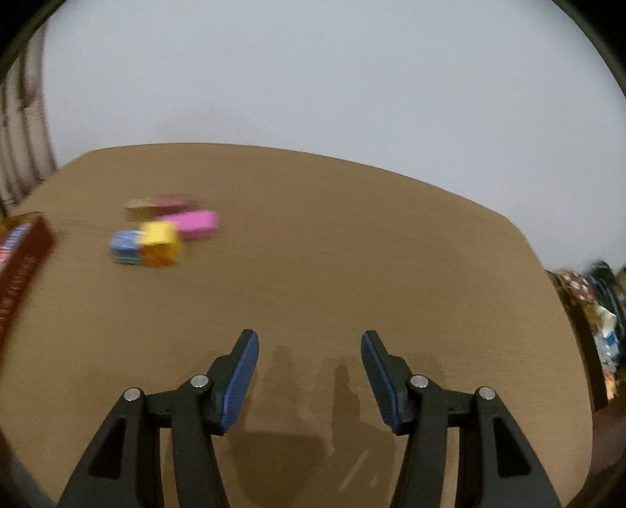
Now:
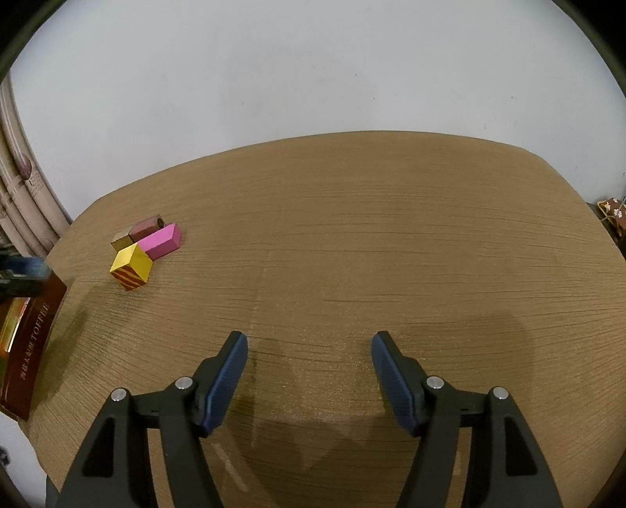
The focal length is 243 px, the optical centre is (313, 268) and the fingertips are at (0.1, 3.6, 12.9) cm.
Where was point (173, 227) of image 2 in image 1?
[214, 216]
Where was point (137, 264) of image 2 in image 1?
[171, 246]
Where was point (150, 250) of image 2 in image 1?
[186, 232]
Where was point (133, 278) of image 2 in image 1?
[160, 257]
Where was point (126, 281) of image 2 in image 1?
[150, 258]
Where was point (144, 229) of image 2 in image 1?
[173, 205]
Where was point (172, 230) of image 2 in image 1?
[214, 219]
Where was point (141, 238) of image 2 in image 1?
[168, 214]
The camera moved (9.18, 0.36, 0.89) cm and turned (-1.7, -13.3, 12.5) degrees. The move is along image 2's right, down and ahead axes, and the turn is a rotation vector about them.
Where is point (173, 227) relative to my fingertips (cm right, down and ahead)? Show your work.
Same point in image 1: (214, 216)
Lens distortion: too large to triangulate
Estimated depth ~ 21.6 cm
Right of the camera ~ -14.3 cm
Down from the camera ~ -4.2 cm
From the fingertips = (right, down, depth) - fingertips = (-14.3, -4.2, 21.6) - (0.1, 3.6, 12.9) = (-14.4, -7.8, 8.7) cm
Would the fingertips close on that exact spot? no
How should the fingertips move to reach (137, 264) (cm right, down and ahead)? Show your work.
Same point in image 1: (171, 246)
Lens distortion: too large to triangulate
Estimated depth ~ 18.8 cm
Right of the camera ~ -16.8 cm
Down from the camera ~ -0.4 cm
From the fingertips = (right, down, depth) - fingertips = (-16.8, -0.4, 18.8) - (0.1, 3.6, 12.9) = (-16.9, -4.0, 5.9) cm
Would the fingertips close on that exact spot? no
